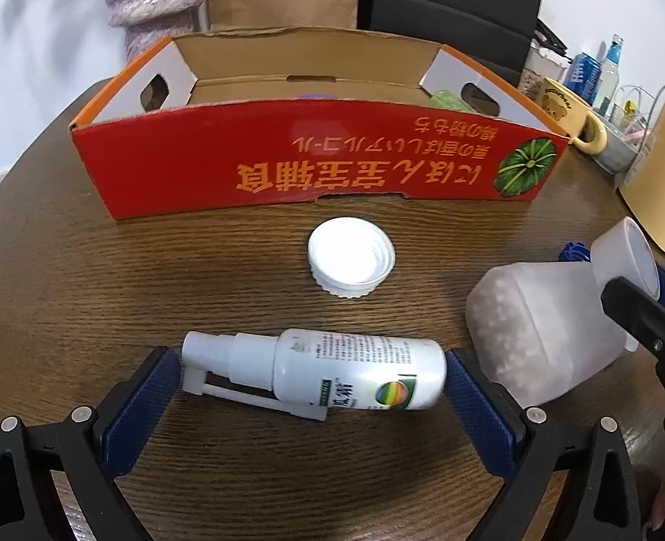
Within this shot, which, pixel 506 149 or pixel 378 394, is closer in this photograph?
pixel 378 394

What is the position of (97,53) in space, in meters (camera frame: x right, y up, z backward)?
(-0.384, 0.363, -0.297)

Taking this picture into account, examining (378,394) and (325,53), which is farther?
(325,53)

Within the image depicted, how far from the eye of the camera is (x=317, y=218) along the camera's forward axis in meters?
0.175

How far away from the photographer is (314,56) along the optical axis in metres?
0.284

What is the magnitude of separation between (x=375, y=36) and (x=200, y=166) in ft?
0.909

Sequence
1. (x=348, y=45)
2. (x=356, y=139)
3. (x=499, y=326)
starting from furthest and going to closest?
(x=348, y=45) > (x=356, y=139) > (x=499, y=326)

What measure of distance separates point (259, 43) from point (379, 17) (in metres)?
0.152

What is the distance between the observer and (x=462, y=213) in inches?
7.68

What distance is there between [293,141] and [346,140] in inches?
1.06

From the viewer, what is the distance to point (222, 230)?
0.529ft

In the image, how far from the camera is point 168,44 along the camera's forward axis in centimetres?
21.2

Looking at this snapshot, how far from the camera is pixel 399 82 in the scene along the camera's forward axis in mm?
326

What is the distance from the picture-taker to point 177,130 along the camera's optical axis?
11.8cm

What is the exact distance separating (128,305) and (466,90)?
13.77 inches

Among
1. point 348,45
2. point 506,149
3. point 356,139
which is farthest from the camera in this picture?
point 348,45

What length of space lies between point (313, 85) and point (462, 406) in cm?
33.2

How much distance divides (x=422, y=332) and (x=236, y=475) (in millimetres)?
103

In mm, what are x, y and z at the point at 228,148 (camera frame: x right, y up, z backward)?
(-50, 59, -135)

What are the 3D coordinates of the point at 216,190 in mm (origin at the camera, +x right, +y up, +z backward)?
(-64, 44, -156)

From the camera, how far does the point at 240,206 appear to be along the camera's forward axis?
0.564 ft

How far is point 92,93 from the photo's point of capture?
0.290 meters
